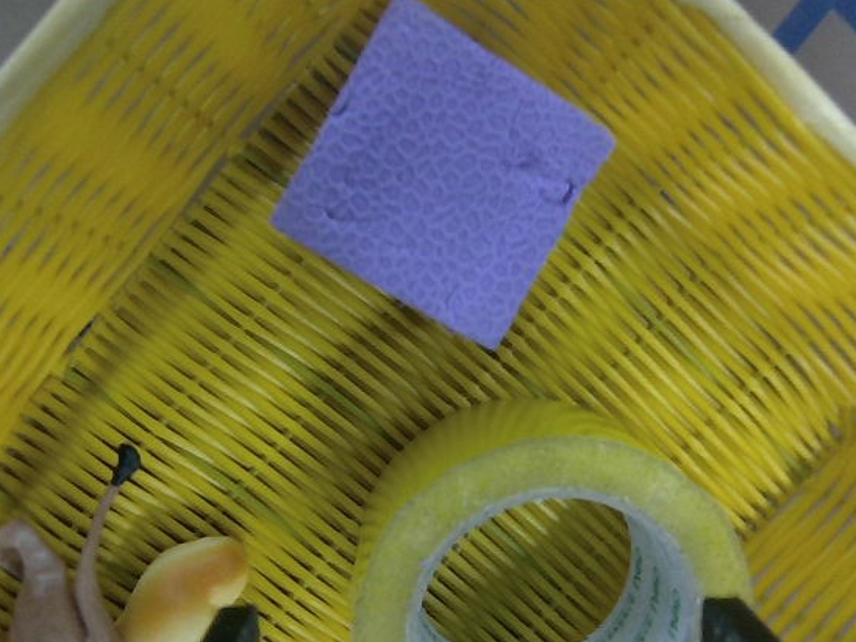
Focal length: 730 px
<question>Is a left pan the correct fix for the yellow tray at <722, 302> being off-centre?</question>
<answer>No</answer>
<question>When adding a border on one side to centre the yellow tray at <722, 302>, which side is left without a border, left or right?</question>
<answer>Left</answer>
